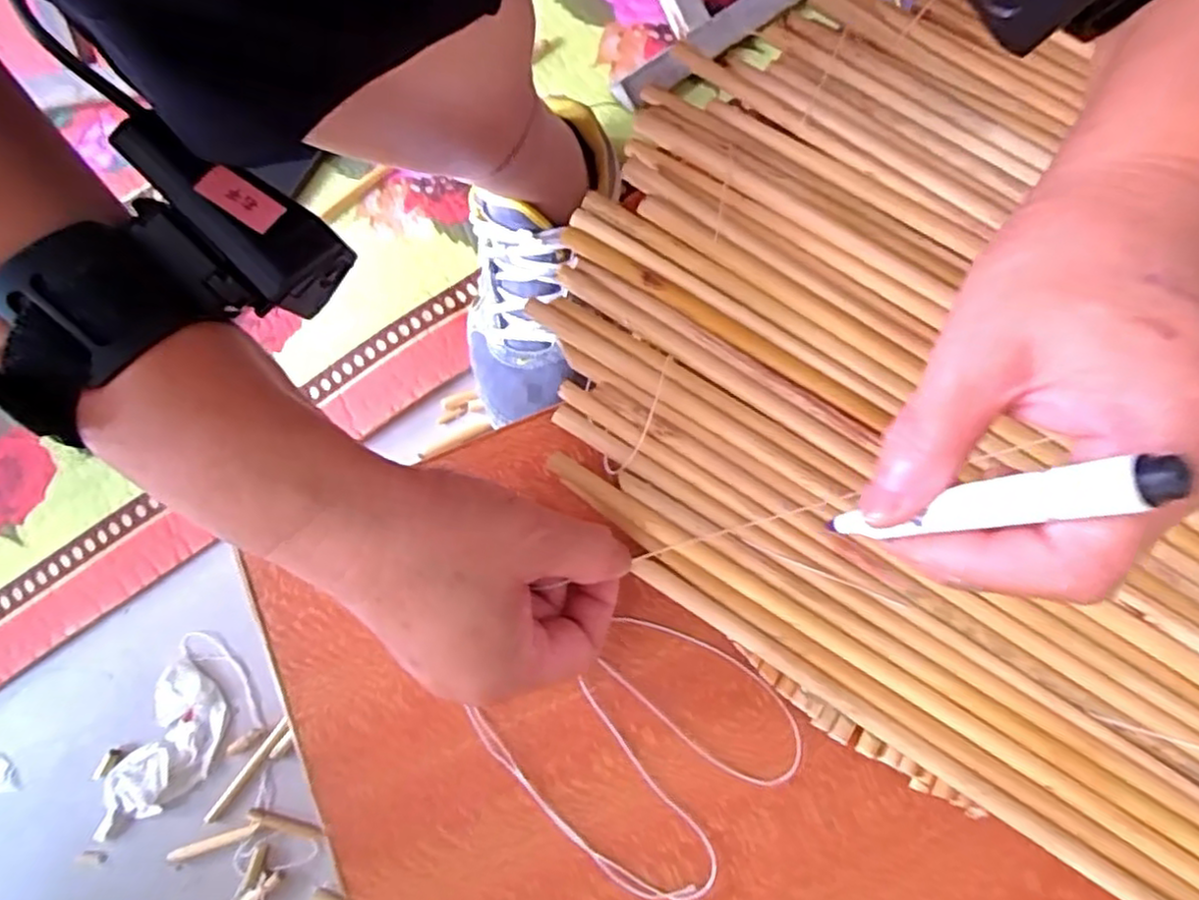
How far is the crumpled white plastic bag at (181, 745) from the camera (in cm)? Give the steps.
Edge pixels: (200, 664), (101, 843)
True size ~ 14.5 cm
Size in the image = sqrt((200 - 101)**2 + (843 - 664)**2) = 205 px
Focal length ~ 700 px
Depth = focal length * true size / size in the image = 700 * 14.5 / 205 = 49.5 cm
